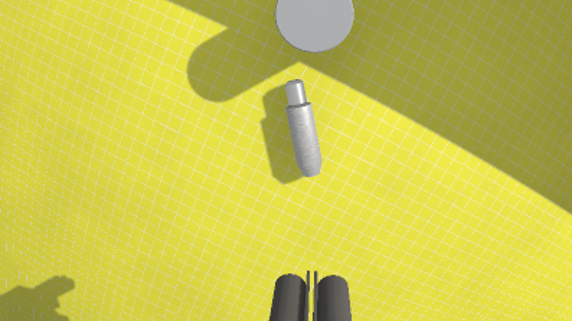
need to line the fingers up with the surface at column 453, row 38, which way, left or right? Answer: right
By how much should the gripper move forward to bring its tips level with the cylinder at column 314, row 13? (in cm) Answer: around 9.1 centimeters
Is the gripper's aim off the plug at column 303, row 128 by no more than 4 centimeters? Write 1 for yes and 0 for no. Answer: 1
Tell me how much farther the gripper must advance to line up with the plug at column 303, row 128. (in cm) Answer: around 11.7 centimeters
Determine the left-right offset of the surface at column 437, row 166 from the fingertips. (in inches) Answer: right: 2.9 inches
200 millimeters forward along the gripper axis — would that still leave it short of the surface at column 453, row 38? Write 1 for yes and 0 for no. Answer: 0
